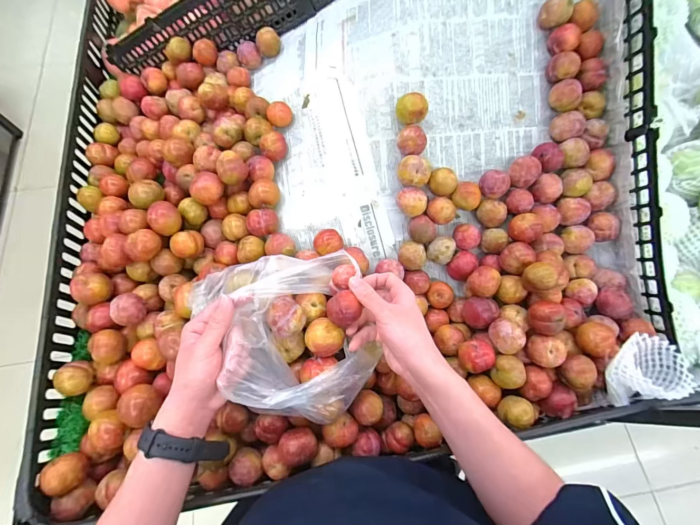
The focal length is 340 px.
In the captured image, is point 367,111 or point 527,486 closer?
point 527,486

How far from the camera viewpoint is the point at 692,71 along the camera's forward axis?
56.7cm

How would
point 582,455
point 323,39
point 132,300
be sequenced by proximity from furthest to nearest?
point 582,455 > point 323,39 > point 132,300

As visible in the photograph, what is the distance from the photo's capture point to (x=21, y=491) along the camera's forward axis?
387 millimetres

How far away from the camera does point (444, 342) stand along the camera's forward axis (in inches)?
19.44

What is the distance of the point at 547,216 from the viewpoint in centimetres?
50.5

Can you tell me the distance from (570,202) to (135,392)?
65.8 cm

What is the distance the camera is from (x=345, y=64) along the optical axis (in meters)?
0.545

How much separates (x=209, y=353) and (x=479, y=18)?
1.957 ft

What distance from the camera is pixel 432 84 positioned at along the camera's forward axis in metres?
0.521

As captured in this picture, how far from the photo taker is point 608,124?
0.522m

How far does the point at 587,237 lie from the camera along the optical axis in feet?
1.688

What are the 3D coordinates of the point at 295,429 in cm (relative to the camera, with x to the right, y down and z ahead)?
(-7.1, 21.7, 44.6)

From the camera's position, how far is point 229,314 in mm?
362

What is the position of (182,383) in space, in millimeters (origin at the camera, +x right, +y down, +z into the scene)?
(-171, 124, 352)

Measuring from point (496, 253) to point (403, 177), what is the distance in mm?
184

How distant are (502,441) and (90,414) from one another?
498mm

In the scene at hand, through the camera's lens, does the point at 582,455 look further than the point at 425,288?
Yes

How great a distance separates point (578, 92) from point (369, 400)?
0.535 meters

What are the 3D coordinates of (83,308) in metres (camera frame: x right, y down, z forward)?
(-0.391, 0.068, 0.503)

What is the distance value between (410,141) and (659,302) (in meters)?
0.404

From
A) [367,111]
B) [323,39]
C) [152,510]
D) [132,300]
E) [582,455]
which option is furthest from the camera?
[582,455]
